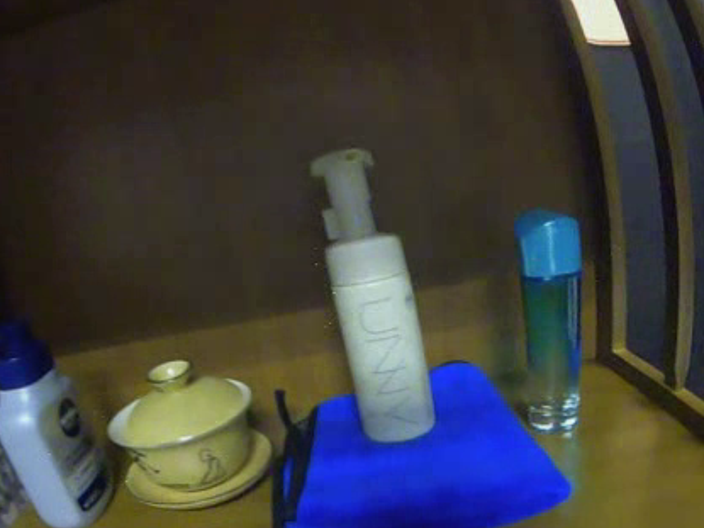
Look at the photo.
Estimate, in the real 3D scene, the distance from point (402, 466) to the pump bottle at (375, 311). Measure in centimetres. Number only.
9.2
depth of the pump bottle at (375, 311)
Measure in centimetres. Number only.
28.9
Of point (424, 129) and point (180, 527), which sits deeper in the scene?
point (424, 129)
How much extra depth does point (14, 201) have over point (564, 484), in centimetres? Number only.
11.6
